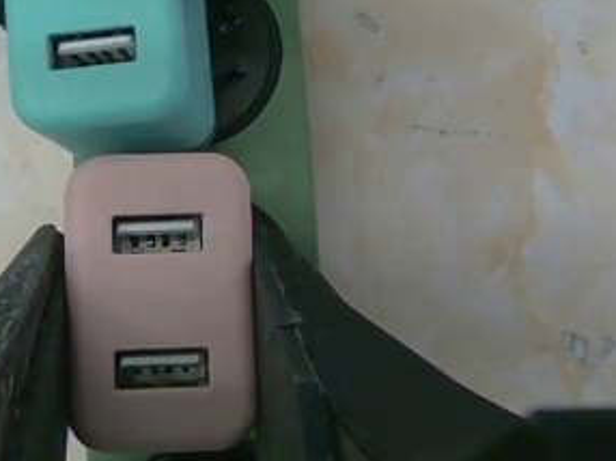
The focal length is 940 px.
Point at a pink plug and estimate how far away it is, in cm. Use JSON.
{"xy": [158, 298], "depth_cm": 12.5}
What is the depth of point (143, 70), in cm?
13.0
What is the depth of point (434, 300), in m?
0.208
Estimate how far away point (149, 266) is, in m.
0.126
